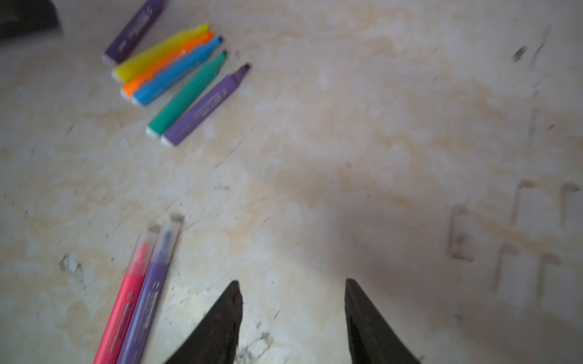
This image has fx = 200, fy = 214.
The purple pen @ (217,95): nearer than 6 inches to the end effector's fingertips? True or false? False
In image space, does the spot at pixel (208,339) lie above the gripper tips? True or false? False
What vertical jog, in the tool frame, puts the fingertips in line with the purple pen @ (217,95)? Up by 2.5 inches
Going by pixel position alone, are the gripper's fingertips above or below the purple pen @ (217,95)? Below
